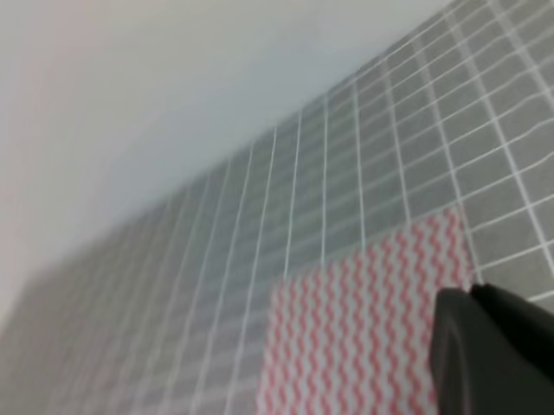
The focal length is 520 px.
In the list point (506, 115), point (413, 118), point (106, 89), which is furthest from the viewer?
point (106, 89)

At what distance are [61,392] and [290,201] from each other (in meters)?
0.397

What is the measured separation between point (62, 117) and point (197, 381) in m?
0.451

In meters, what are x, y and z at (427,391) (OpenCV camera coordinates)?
(0.106, 0.112, 0.354)

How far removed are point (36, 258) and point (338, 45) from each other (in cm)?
67.5

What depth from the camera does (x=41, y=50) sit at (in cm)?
68.4

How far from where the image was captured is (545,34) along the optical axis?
0.498 m

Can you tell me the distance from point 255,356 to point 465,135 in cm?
28.1

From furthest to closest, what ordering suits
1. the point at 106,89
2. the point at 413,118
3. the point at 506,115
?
1. the point at 106,89
2. the point at 413,118
3. the point at 506,115

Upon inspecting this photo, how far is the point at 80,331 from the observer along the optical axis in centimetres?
78.1

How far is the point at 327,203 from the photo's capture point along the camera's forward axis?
1.870ft

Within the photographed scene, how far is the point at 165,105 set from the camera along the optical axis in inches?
29.35

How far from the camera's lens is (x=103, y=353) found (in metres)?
0.690

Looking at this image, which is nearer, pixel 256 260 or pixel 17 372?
pixel 256 260

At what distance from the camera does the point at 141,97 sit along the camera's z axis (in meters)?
0.737

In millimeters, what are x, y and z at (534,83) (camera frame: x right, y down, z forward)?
(235, -123, 468)

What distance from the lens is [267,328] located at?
503 millimetres

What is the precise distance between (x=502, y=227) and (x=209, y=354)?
301 millimetres

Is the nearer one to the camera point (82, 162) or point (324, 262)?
point (324, 262)

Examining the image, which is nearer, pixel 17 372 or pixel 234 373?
pixel 234 373

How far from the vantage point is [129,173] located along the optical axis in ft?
2.743

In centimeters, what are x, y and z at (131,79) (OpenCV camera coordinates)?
(-18.5, -19.4, 71.5)

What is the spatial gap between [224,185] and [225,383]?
0.350 meters
